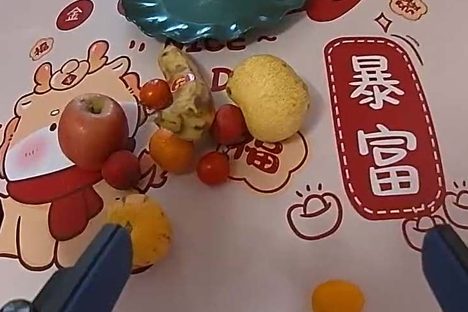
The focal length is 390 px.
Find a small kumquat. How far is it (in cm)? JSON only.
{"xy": [338, 300], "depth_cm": 24.6}
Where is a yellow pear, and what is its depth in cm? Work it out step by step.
Pixel: (271, 97)
Opposite edges: (247, 57), (293, 135)
Span in the image = √((293 − 247)² + (135 − 57)²) = 91 px
Actual span ≈ 7.4 cm
Distance = focal length × actual span / span in the image = 390 × 7.4 / 91 = 31.7 cm
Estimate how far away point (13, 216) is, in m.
0.30
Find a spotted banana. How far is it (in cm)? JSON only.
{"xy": [184, 98], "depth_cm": 30.8}
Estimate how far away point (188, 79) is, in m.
0.34
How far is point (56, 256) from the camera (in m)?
0.29
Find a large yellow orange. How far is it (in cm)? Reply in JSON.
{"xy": [145, 229], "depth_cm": 25.4}
